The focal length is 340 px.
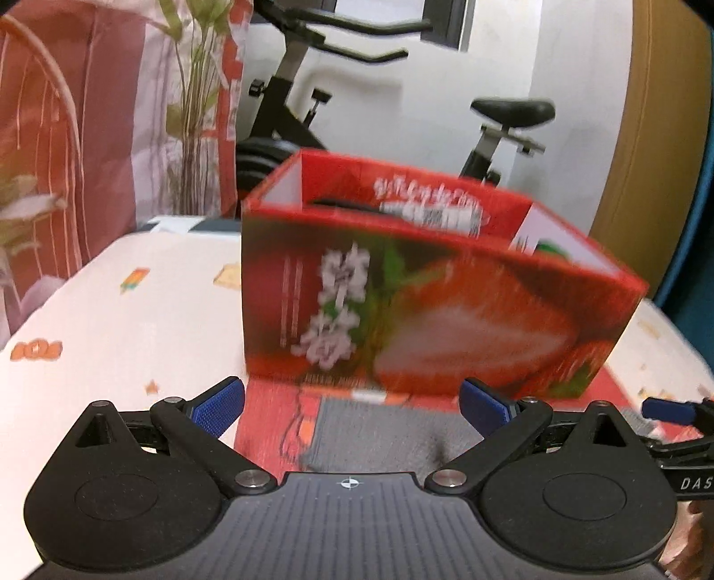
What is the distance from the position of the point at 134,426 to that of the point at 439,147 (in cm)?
117.4

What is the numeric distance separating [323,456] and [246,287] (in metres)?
0.110

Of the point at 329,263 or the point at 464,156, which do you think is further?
the point at 464,156

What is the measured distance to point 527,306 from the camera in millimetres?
195

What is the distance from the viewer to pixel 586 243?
0.269 meters

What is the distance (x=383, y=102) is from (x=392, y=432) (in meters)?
1.069

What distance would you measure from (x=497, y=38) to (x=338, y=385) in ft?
4.082

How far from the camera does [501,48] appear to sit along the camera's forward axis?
82.7 cm

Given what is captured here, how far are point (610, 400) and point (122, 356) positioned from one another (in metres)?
0.451

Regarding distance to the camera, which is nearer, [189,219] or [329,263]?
[329,263]

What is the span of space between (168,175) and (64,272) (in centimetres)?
26.2

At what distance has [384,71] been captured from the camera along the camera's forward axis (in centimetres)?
91.2

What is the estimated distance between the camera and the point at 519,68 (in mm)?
858

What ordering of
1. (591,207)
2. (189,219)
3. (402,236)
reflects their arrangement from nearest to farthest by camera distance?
(402,236) < (189,219) < (591,207)

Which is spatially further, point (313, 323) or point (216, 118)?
point (216, 118)

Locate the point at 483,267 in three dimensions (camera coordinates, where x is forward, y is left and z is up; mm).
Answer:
(180, -76, 19)

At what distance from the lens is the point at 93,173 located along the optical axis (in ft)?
0.925

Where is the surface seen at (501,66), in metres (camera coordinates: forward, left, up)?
(0.866, -0.526, 0.815)

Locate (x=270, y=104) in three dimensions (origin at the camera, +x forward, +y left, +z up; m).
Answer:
(0.738, 0.207, 0.504)

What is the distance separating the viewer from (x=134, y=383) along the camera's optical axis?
200mm

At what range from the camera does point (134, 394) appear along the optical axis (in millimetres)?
191

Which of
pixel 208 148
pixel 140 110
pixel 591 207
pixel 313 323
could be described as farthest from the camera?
pixel 591 207

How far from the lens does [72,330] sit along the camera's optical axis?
22.2 cm
